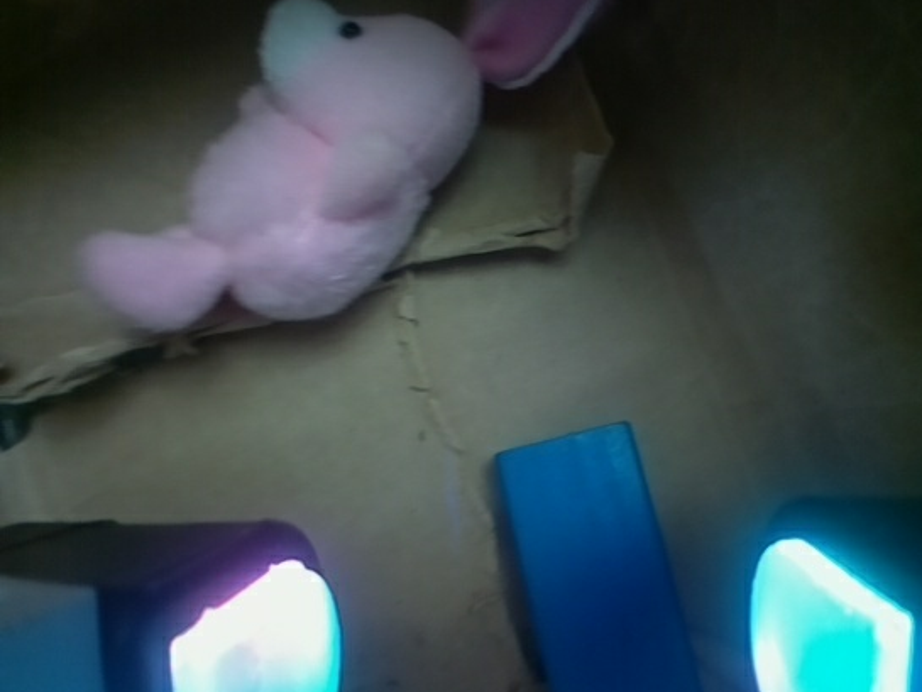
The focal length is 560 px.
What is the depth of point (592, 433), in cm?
12.1
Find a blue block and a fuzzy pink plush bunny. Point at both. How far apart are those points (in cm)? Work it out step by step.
Blue block: pixel (598, 582), depth ≈ 11.6 cm
Fuzzy pink plush bunny: pixel (323, 166), depth ≈ 9.7 cm
Gap across the image ≈ 9.6 cm
Depth gap = 11.6 - 9.7 = 1.9 cm
Straight-line distance = √(gap across the image² + depth gap²) = √(9.6² + 1.9²) = 9.8 cm
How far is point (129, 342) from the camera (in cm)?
11.3
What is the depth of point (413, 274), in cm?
13.4
